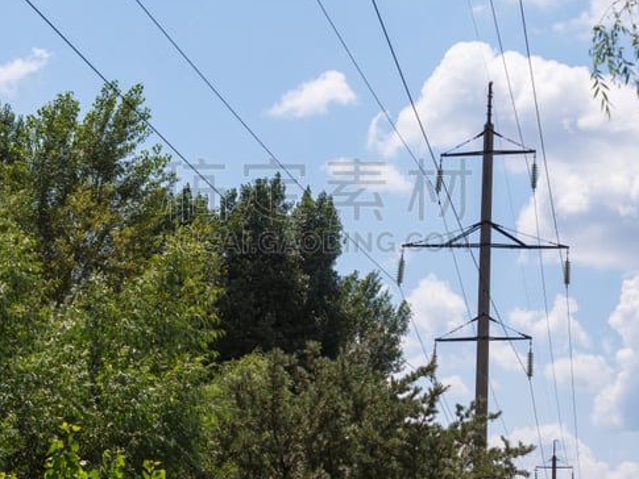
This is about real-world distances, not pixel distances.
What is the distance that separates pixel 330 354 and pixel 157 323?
20618 millimetres

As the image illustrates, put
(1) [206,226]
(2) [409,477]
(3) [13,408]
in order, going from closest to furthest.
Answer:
(3) [13,408]
(2) [409,477]
(1) [206,226]

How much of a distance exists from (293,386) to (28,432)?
31.4 feet

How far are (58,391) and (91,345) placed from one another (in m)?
4.09

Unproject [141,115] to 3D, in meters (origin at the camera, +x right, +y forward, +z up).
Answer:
(-6.21, 41.00, 4.35)

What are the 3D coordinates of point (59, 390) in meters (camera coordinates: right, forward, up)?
(-4.35, 19.79, -2.53)

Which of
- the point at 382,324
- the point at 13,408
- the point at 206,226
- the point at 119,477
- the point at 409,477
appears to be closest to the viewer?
the point at 119,477

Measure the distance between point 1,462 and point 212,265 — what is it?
17.9 m

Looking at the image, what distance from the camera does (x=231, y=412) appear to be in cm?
2408

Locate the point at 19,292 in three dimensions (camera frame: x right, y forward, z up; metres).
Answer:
(-5.91, 23.18, -1.05)

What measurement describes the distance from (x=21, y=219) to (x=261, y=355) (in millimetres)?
8790

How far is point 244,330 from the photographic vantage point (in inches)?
1743

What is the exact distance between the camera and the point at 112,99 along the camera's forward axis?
40982 mm

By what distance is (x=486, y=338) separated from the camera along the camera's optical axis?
23.0m

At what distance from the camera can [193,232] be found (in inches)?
1461

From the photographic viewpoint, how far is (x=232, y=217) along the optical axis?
47230 millimetres

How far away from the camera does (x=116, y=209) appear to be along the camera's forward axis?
132ft

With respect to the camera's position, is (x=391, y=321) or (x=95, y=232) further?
(x=391, y=321)

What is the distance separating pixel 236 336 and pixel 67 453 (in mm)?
35540

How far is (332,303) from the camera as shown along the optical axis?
46.4m

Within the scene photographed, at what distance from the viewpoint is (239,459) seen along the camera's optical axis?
79.3 ft

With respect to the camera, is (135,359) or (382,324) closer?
(135,359)

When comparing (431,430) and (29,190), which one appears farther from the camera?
(29,190)
